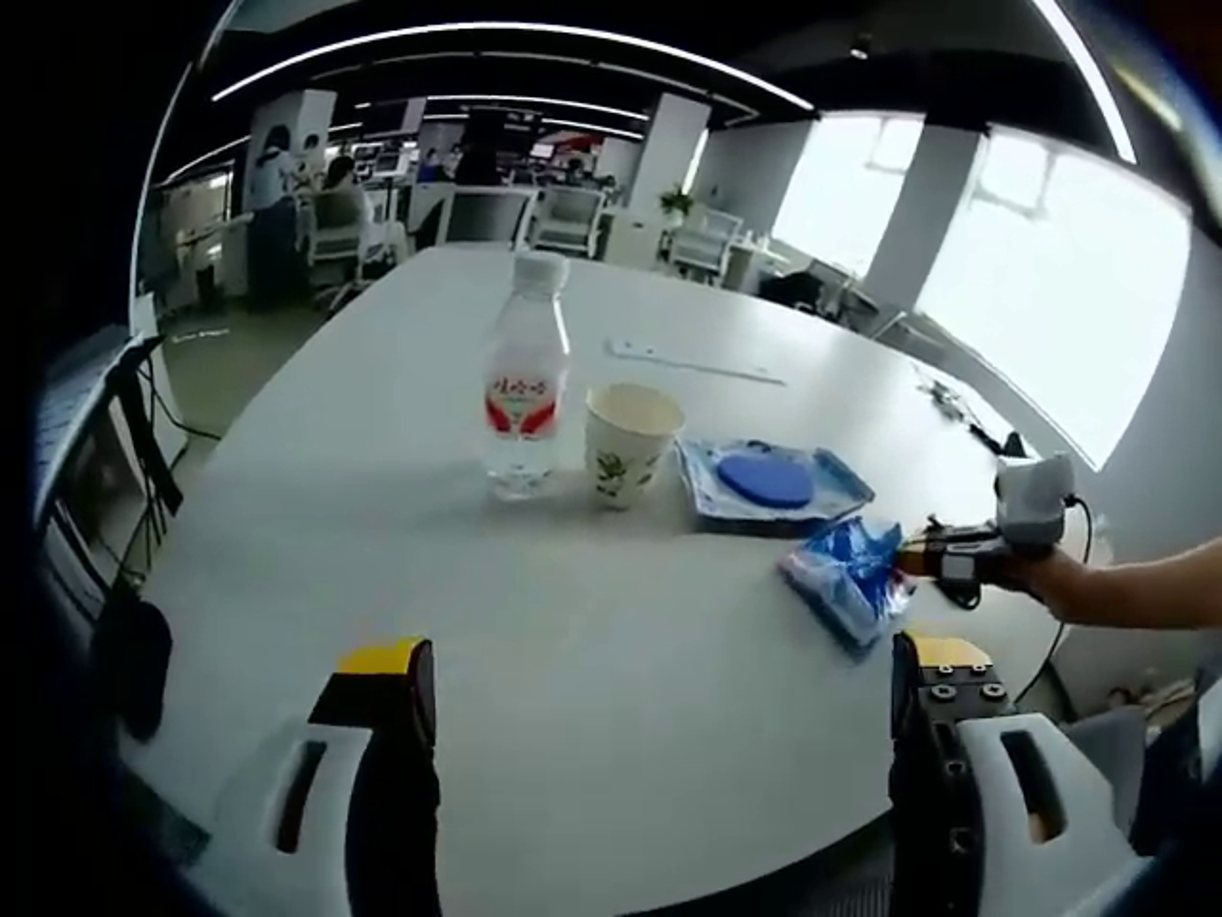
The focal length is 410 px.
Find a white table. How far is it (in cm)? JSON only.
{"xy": [382, 574], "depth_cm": 21.3}
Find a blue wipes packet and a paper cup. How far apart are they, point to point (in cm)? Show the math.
Blue wipes packet: at (850, 574), depth ≈ 28.7 cm
Paper cup: at (631, 444), depth ≈ 27.1 cm
Offset across the image ≈ 19.9 cm
Depth offset = 28.7 − 27.1 = 1.6 cm
Straight-line distance = √(offset across the image² + depth offset²) = √(19.9² + 1.6²) = 20.0 cm
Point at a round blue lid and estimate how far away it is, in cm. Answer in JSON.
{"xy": [770, 478], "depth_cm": 38.2}
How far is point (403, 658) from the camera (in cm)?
8.2
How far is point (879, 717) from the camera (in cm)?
21.9
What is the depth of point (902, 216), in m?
2.258
